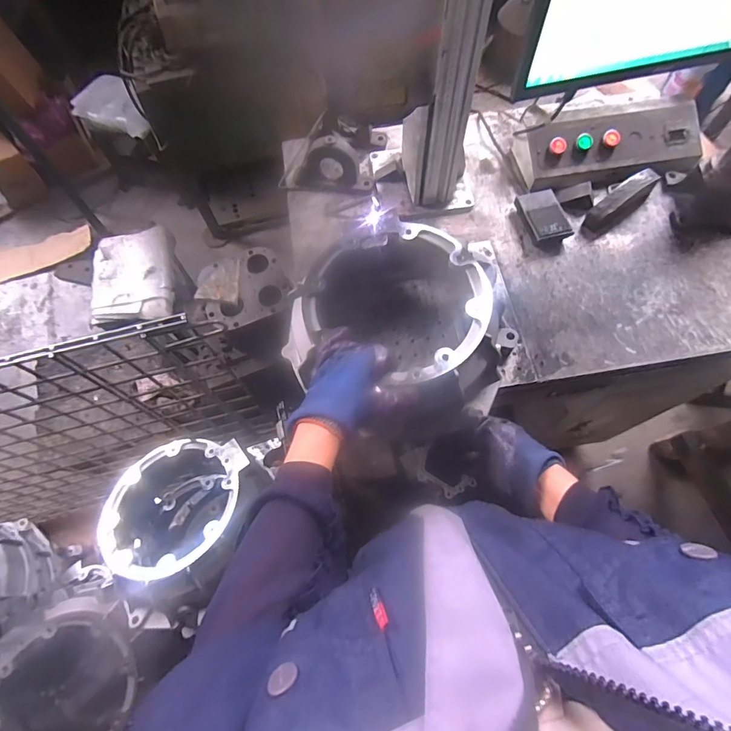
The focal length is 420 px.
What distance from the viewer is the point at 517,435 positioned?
524 millimetres

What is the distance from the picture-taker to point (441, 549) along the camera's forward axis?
242mm

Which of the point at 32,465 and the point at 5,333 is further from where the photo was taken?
the point at 5,333

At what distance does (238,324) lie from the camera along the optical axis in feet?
3.490

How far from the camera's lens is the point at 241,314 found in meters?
1.066

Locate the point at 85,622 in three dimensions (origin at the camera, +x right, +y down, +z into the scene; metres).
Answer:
(-0.522, 0.481, 0.792)

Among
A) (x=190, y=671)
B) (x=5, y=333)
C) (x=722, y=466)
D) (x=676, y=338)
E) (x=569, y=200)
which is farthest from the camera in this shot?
(x=5, y=333)

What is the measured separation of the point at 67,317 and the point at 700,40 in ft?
6.177

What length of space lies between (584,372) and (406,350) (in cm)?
27.0

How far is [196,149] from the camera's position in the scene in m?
1.510

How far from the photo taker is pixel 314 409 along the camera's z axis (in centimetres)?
45.9

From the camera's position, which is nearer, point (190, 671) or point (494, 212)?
point (190, 671)

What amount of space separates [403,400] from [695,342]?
0.499 meters

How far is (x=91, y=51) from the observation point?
1.885 m

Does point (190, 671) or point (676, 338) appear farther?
point (676, 338)

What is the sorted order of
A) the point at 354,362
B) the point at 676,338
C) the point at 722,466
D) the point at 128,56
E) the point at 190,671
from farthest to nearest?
1. the point at 128,56
2. the point at 722,466
3. the point at 676,338
4. the point at 354,362
5. the point at 190,671

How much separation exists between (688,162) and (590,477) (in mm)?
910

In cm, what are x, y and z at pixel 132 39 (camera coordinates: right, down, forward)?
(-67.7, -94.5, 123.1)

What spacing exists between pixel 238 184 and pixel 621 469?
5.522ft

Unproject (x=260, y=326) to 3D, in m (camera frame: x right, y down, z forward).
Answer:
(-0.299, -0.111, 1.207)

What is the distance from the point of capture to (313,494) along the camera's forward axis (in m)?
0.384

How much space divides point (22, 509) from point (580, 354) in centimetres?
128.0

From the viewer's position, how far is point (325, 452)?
42.0 centimetres
